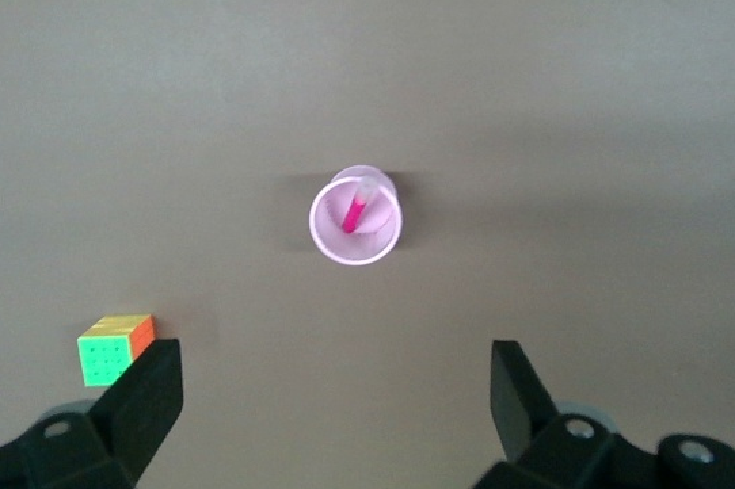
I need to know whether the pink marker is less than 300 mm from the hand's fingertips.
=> Nope
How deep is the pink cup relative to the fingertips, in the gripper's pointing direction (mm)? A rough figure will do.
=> ~415 mm
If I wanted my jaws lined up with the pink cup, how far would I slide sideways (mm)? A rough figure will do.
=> Right 13 mm
